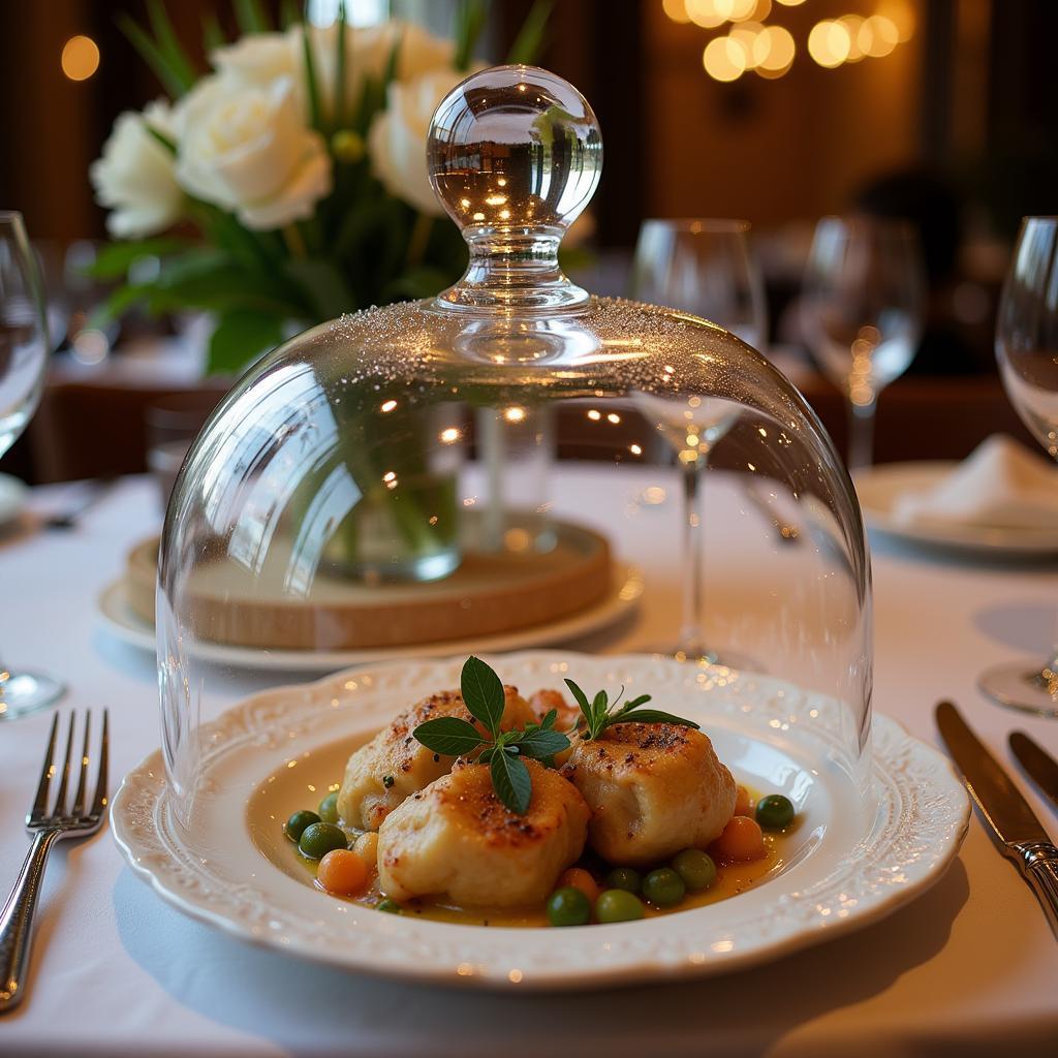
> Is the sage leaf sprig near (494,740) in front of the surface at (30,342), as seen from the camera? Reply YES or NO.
YES
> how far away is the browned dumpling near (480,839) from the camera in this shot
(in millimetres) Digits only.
563
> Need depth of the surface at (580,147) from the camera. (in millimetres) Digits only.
633
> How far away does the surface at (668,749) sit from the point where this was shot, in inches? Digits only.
23.5
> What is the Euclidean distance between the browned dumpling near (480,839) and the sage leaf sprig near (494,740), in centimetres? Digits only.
4.7
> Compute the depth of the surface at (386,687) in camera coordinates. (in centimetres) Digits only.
74.7
